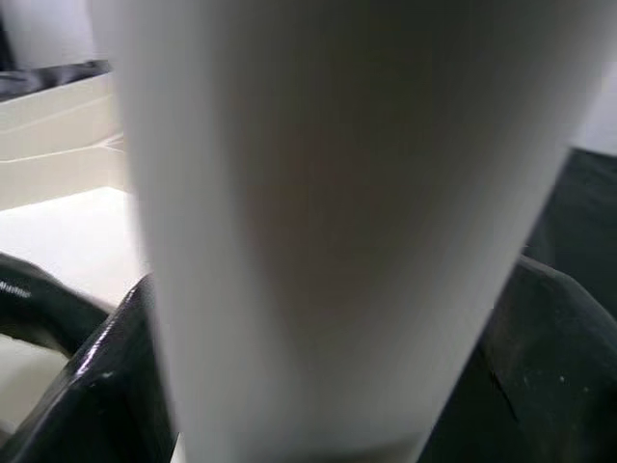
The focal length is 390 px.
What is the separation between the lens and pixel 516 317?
70 millimetres

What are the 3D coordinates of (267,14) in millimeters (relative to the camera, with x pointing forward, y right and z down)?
(65, -7, -36)

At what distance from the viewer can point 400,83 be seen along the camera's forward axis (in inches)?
2.39

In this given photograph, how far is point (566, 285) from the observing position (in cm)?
7.0

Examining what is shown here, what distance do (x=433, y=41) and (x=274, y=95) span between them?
0.097 ft

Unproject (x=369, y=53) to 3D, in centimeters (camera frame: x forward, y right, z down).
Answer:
(5.8, 0.9, -2.6)

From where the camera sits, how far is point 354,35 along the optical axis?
62 millimetres

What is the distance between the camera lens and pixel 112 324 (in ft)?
0.222

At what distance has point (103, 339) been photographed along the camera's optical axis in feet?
0.208

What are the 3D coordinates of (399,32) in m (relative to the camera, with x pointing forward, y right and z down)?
(0.060, 0.015, -0.031)

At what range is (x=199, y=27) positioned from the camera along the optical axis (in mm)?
58

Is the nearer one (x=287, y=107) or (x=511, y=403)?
(x=287, y=107)

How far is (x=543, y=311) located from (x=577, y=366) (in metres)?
0.010

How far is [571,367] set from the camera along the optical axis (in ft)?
0.197

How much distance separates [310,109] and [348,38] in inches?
0.75

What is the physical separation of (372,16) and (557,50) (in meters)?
0.034

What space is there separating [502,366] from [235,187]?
61mm

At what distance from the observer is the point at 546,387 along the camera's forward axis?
6.4 cm

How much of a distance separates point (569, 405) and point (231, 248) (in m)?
0.059
